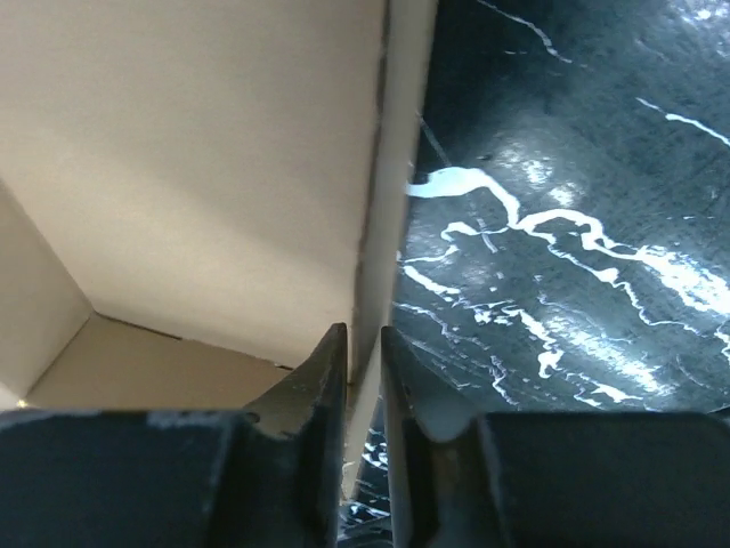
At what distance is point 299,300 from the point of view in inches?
8.38

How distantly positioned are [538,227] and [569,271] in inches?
0.96

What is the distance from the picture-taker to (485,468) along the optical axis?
32mm

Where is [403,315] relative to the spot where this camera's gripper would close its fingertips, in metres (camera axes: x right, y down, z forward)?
(0.018, -0.002, 0.061)

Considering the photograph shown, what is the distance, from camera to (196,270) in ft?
0.695

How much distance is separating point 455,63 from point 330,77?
0.123 feet

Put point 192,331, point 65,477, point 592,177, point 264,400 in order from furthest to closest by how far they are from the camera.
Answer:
point 192,331 → point 592,177 → point 264,400 → point 65,477

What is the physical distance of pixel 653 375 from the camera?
20.0cm

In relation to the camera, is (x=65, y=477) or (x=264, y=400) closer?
(x=65, y=477)

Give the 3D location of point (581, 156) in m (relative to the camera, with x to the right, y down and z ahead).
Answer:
(0.066, -0.038, 0.139)

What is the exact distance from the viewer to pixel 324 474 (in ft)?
0.222

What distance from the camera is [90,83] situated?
0.499ft

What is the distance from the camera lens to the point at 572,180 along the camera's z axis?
146mm

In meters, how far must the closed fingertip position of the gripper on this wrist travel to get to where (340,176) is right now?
0.058

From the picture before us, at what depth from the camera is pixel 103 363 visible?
0.243 m

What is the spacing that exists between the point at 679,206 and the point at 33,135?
0.774 ft

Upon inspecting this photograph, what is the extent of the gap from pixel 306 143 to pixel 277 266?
0.212 ft

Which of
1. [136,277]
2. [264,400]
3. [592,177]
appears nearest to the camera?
[264,400]

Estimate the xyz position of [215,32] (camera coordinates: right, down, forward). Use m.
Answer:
(-0.046, -0.073, 0.131)

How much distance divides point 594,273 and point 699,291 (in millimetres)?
38

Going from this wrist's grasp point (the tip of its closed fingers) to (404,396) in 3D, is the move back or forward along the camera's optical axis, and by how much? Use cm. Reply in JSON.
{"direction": "back", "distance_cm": 6.2}

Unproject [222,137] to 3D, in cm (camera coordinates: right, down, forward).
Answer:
(-5.2, -5.0, 15.7)

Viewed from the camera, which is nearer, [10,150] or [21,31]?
[21,31]

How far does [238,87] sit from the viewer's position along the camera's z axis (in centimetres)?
14.2

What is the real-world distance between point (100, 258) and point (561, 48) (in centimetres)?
21.7

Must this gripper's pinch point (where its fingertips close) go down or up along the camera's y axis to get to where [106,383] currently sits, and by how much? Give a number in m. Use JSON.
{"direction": "down", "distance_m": 0.036}

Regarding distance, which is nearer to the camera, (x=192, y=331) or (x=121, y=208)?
(x=121, y=208)
